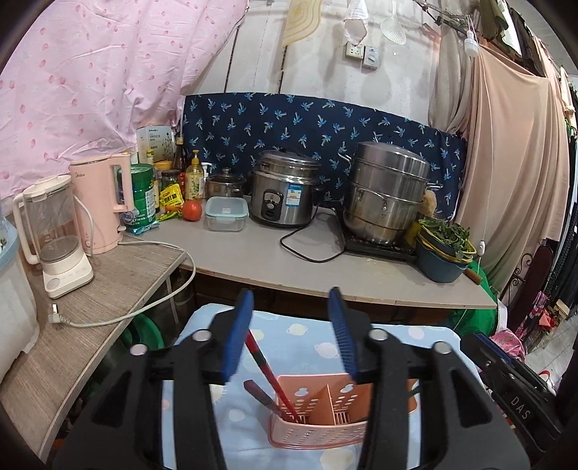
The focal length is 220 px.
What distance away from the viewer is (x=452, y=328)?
2.342 feet

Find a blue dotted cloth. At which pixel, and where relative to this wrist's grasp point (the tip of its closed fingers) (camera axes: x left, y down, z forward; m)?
[300,347], offset (-0.021, 0.187, 0.266)

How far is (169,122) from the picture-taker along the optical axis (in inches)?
34.37

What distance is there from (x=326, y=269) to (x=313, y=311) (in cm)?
12.3

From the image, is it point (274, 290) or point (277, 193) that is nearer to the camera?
point (274, 290)

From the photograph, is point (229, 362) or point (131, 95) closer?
point (229, 362)

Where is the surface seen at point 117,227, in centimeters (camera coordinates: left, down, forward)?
(46.7, -1.8, 47.2)

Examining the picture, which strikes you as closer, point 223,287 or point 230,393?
point 230,393

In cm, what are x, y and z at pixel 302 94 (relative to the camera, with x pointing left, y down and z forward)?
(-6.1, -68.3, 93.1)

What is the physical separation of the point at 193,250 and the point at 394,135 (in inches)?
37.21

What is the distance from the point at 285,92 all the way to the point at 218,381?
114.7 centimetres

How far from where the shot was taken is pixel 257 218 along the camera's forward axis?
862mm

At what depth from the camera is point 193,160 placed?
823 millimetres

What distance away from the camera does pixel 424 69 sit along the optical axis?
2.590 feet

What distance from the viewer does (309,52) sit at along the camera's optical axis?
0.83m

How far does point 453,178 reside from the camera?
2.717 feet

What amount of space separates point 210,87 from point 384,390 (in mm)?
1278

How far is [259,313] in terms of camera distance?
1.546 ft

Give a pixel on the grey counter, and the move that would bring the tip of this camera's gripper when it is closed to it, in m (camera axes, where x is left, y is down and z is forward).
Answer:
(295, 274), offset (-0.015, 0.068, 0.435)

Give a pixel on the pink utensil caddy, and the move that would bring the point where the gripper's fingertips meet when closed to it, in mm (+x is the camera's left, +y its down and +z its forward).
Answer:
(320, 416), offset (-40, 203, 87)
